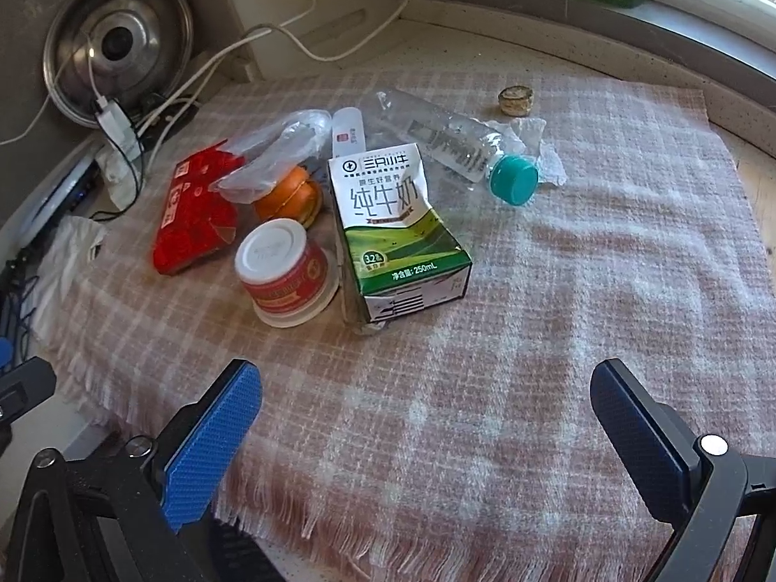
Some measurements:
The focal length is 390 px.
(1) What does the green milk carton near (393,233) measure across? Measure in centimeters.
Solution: 6.0 cm.
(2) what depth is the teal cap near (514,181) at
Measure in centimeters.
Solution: 25.0 cm.
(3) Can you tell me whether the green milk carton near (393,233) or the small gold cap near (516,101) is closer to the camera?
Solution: The green milk carton.
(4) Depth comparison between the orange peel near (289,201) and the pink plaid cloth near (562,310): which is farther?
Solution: The orange peel.
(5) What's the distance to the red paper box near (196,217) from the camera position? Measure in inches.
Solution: 11.2 in.
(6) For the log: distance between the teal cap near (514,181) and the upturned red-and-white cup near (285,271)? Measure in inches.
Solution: 6.2 in.
